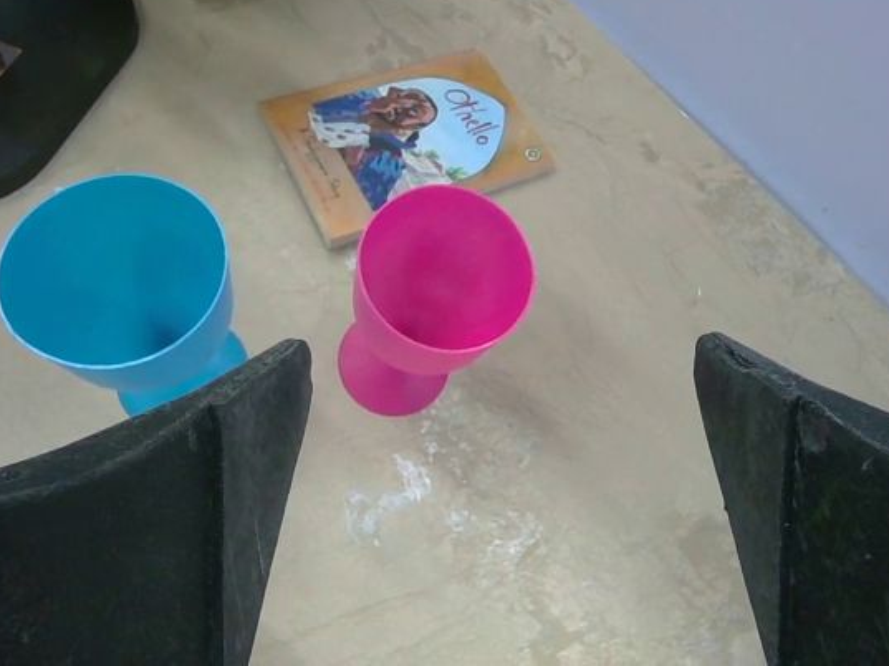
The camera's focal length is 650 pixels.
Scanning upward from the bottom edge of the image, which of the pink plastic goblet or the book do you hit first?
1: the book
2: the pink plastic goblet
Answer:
2
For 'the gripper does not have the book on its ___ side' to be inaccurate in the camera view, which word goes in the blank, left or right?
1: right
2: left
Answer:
2
